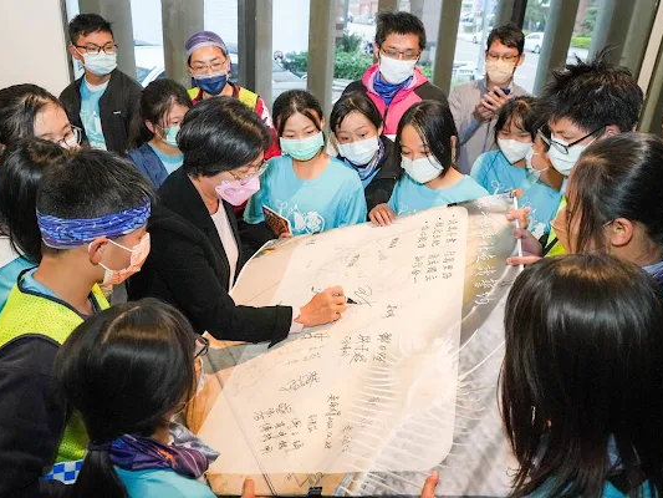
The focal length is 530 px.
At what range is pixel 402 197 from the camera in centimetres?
232

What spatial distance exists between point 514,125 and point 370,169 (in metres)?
0.69

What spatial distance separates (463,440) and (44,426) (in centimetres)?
88

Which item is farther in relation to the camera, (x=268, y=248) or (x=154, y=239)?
(x=268, y=248)

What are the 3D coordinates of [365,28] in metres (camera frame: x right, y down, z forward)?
(0.28, -1.83, 4.43)

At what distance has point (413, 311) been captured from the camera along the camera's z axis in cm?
160

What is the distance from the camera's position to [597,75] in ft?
6.46

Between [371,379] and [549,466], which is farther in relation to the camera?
[371,379]

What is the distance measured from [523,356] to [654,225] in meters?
0.74

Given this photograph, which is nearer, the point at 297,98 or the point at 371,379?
the point at 371,379

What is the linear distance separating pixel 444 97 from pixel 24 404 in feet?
8.09

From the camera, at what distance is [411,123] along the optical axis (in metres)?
2.17

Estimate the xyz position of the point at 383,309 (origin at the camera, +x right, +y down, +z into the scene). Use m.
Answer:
(0.16, 0.19, 1.64)

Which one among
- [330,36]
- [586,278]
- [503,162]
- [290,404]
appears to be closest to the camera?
[586,278]

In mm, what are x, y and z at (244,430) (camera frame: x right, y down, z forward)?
(-215, 446, 1311)

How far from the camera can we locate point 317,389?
140cm

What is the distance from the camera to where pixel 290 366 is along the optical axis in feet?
4.90

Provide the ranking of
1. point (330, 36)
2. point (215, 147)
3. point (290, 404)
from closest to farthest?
point (290, 404) < point (215, 147) < point (330, 36)

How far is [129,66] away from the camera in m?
4.12

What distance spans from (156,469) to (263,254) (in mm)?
1164

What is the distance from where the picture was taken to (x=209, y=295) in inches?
61.1

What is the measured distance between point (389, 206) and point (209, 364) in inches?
45.6

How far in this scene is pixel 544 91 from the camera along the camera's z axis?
219 cm
